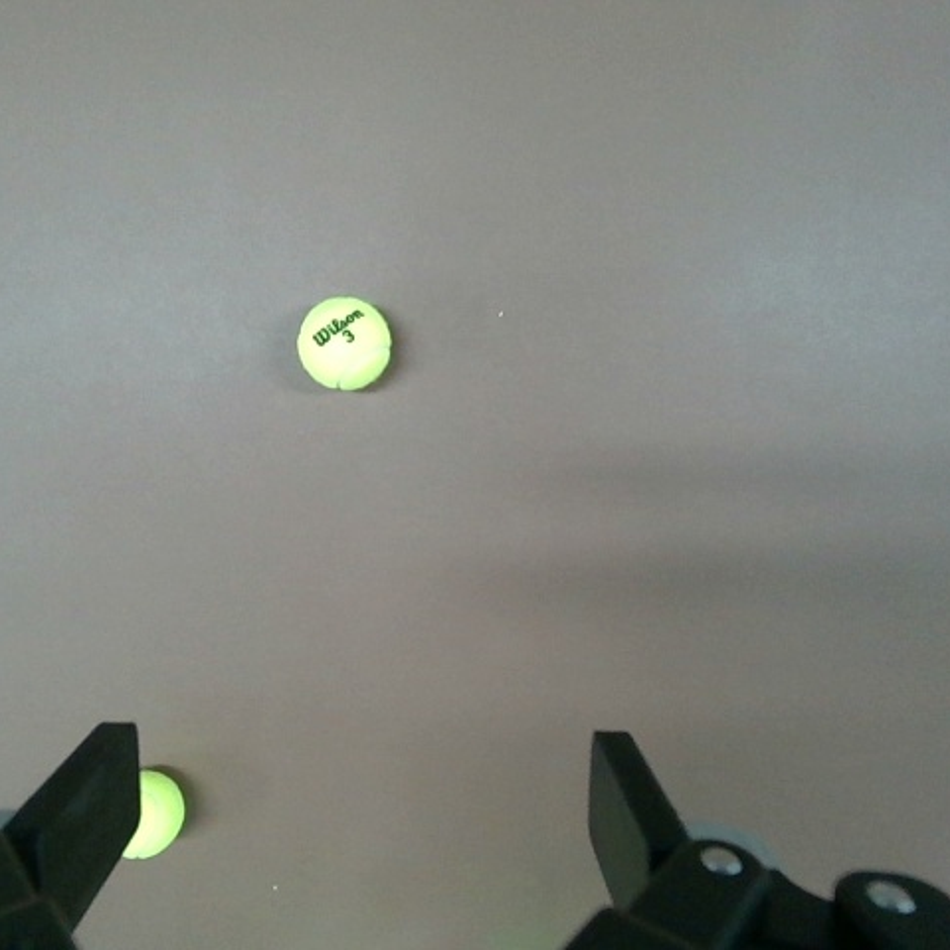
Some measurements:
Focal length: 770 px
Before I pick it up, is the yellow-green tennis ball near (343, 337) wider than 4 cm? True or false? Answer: true
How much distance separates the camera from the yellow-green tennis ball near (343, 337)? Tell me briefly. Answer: The distance between the lens and the yellow-green tennis ball near (343, 337) is 549 mm.
